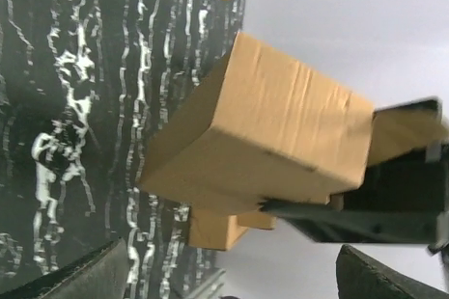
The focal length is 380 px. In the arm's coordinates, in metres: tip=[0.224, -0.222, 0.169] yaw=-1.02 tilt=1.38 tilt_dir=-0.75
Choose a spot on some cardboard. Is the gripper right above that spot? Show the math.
Cardboard: at (267, 128)
Where the gripper would land: left of the picture
Offset right in the picture ≈ 0.061 m
Offset up in the picture ≈ 0.026 m
Picture right, in the arm's axes = (cos(yaw), sin(yaw)) = (cos(-1.02), sin(-1.02)) = (0.523, -0.852)
Picture up, in the arm's axes = (-sin(yaw), cos(yaw)) = (0.852, 0.523)
Move = offset right × picture right + offset up × picture up = 0.061 × (0.523, -0.852) + 0.026 × (0.852, 0.523) = (0.054, -0.038) m
Target = tip + move = (0.224, -0.222) + (0.054, -0.038) = (0.278, -0.260) m
Distance to move = √(0.054² + (-0.038)²) = 0.066 m
Lined up (within 0.02 m)? 0.066 ≥ 0.02, so no
